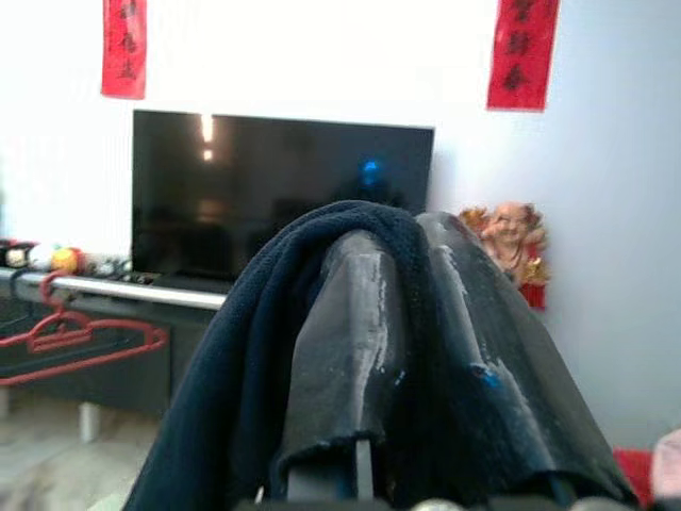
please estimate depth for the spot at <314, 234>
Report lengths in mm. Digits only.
91
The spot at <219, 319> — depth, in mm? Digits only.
93
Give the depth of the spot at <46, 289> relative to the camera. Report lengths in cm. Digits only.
82.5
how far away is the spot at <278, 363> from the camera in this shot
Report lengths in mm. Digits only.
87
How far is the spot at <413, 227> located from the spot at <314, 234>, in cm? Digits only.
2.1
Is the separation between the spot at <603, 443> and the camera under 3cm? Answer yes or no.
No.
